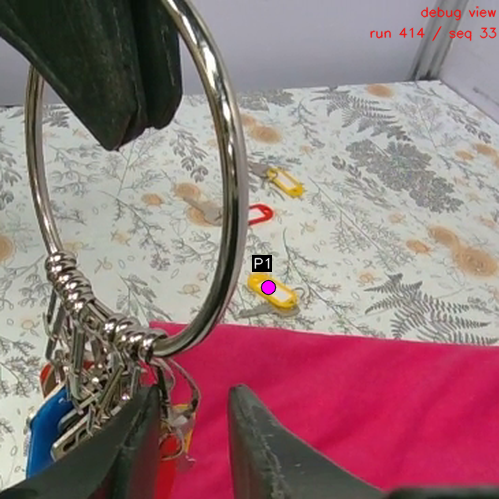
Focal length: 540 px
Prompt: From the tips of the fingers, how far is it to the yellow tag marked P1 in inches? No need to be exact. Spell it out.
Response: Twelve inches.

